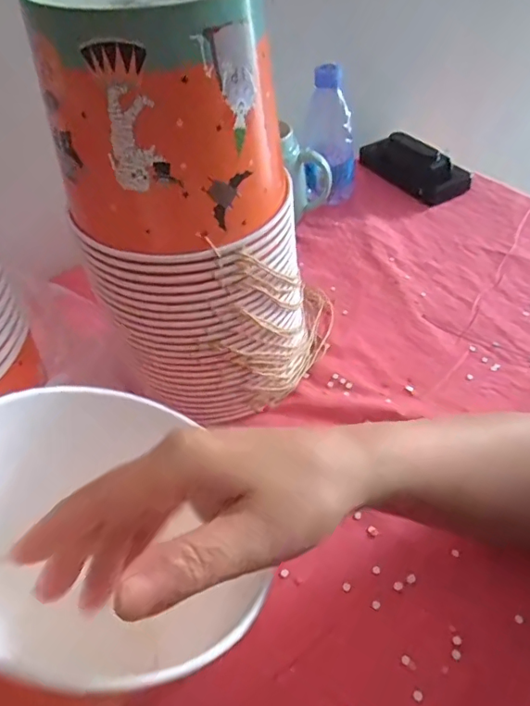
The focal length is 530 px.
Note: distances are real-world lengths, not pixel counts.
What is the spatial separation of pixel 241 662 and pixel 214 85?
1.103 feet

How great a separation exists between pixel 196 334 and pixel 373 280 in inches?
10.21

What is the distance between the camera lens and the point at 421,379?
477 millimetres

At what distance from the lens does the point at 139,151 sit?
28.8cm

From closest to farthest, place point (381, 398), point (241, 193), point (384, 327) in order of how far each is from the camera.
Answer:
point (241, 193) → point (381, 398) → point (384, 327)

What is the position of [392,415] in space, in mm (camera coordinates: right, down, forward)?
(109, 53, 451)

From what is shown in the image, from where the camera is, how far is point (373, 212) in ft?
2.182

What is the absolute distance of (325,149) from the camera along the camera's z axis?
2.171ft

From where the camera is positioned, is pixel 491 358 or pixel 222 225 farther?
pixel 491 358

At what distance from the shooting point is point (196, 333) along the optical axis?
15.03 inches

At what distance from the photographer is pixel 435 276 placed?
576 mm

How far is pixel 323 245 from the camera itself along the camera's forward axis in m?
0.619

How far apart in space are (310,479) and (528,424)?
6.87 inches

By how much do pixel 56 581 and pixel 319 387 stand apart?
11.34 inches

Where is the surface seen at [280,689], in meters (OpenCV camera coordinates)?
(0.009, 0.201, 0.327)

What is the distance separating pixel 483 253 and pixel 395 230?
0.106 metres

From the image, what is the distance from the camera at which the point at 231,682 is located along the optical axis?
329 mm

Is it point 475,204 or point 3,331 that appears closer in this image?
point 3,331

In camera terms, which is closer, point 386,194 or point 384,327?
point 384,327

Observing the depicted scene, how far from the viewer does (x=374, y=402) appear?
0.461 metres

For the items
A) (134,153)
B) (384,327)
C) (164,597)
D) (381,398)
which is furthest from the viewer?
(384,327)

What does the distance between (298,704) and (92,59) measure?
0.374 m

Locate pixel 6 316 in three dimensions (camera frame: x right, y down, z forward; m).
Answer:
(-0.167, -0.024, 0.350)
